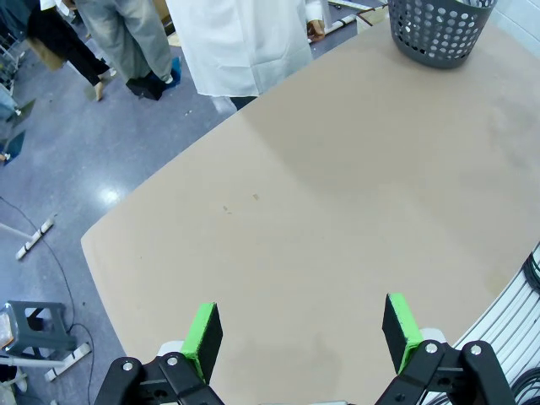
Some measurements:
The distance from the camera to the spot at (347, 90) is 58 cm.
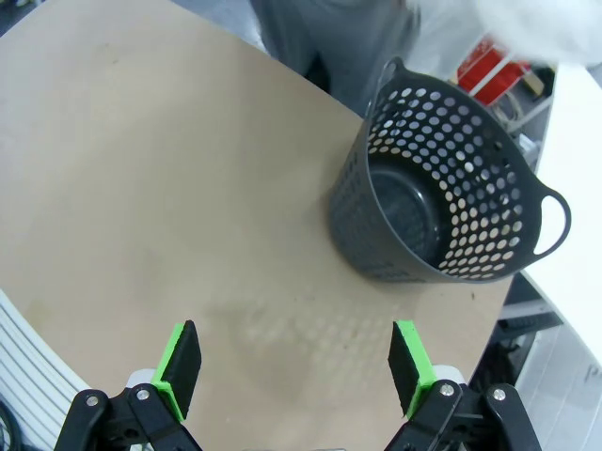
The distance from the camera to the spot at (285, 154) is 52 cm.
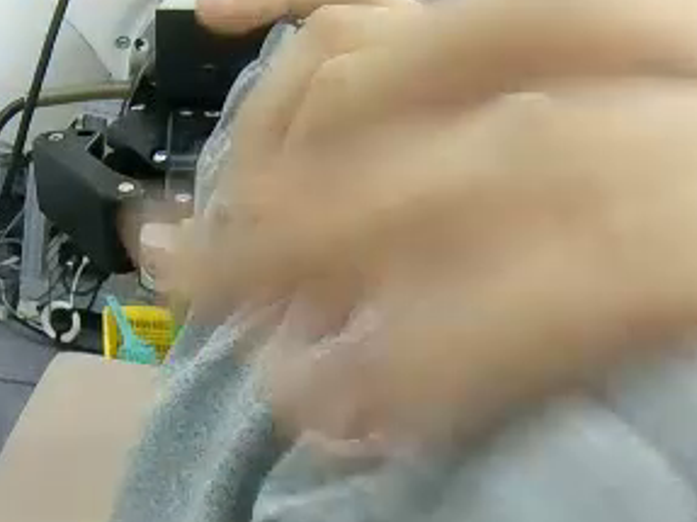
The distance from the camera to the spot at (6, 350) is 250 cm.
